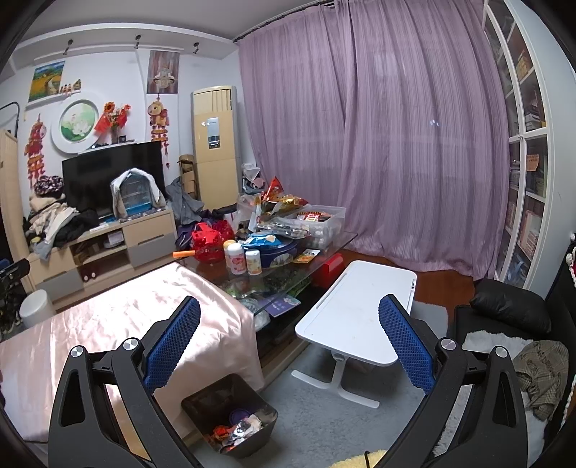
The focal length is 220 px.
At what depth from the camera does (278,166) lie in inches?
85.69

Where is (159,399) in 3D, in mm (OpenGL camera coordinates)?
(-287, -363, -333)

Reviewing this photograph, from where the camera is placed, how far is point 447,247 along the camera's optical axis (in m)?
1.354

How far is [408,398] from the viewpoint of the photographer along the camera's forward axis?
0.551m

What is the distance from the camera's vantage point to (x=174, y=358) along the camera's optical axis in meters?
0.087

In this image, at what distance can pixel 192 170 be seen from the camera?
6.814ft

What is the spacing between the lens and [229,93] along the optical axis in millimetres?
1864

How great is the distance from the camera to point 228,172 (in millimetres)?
2140

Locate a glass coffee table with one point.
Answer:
(288, 273)

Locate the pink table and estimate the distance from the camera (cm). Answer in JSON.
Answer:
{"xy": [144, 316], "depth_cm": 52.8}

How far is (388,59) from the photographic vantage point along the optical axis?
1155 millimetres

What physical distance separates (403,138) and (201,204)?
1841mm

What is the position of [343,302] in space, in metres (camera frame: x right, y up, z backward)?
(0.209, -0.243, -0.778)

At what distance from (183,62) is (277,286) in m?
2.818

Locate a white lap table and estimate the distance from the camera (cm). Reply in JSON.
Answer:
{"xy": [359, 316], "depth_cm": 69.3}

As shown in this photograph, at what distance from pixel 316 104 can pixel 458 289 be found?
1.848m

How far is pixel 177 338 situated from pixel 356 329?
657mm

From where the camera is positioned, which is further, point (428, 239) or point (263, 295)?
point (428, 239)

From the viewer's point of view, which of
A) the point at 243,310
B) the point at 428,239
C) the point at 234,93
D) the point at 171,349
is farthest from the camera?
the point at 234,93

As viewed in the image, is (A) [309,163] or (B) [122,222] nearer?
(B) [122,222]
